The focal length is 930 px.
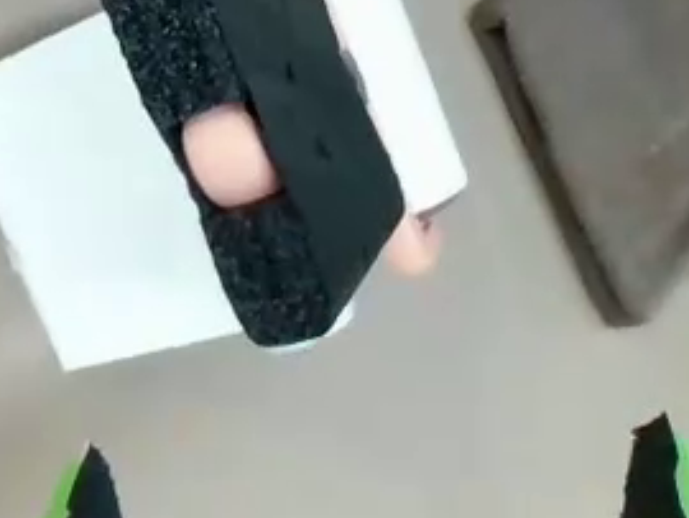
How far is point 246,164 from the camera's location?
0.566ft

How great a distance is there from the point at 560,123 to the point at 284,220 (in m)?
0.238

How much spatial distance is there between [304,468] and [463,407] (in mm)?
74

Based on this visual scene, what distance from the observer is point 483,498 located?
0.389 meters

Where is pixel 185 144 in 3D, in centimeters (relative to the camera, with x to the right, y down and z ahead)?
(-3.0, -2.1, 17.2)

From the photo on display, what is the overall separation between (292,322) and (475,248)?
0.705 ft

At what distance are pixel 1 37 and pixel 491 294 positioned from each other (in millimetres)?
220

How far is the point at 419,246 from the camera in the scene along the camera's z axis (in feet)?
0.970

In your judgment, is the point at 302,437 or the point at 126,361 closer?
the point at 126,361

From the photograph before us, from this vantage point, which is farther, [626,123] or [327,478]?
[626,123]

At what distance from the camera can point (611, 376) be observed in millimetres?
421

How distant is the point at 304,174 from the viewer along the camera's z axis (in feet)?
0.609

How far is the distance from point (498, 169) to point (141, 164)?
17.8 cm

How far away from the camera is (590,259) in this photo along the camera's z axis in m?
0.413

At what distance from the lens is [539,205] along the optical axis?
1.309 feet

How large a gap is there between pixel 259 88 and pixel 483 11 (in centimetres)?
22.7

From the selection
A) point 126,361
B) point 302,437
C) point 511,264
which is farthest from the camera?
point 511,264

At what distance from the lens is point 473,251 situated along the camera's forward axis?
0.382 meters

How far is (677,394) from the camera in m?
0.444

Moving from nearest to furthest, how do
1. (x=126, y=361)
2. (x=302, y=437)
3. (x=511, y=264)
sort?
1. (x=126, y=361)
2. (x=302, y=437)
3. (x=511, y=264)

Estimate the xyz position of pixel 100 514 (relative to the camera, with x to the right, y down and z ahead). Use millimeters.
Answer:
(-34, 37, 126)

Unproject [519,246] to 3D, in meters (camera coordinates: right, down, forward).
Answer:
(0.075, -0.005, 0.393)
